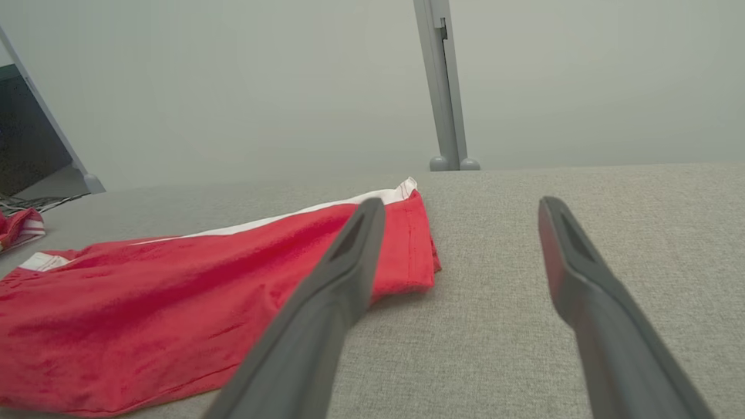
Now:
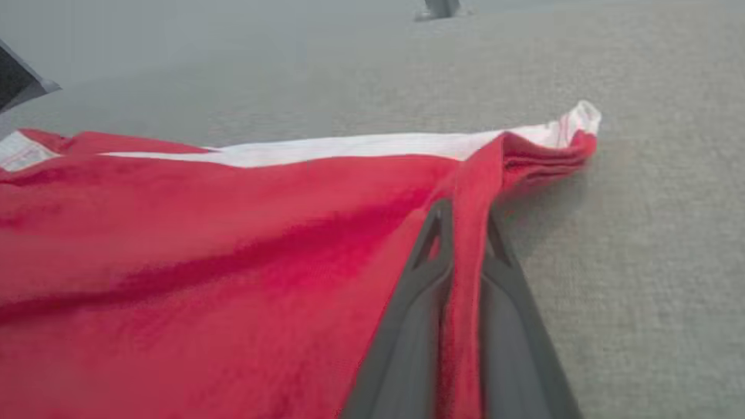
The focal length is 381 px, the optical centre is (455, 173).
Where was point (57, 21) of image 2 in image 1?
[125, 132]
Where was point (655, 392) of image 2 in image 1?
out of view
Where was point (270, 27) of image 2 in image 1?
[309, 158]
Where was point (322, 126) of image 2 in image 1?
hidden
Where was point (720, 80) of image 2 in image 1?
[648, 238]
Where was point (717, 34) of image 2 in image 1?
[650, 206]
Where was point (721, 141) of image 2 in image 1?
[645, 278]
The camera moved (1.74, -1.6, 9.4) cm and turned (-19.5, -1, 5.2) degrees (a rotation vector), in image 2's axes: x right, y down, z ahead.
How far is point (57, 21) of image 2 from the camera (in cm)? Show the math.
In image 1: (125, 132)
Lens distortion: too large to triangulate
Depth ≈ 73.8 cm
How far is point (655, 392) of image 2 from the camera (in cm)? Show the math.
In image 1: out of view, so can't triangulate
Depth ≈ 11.1 cm
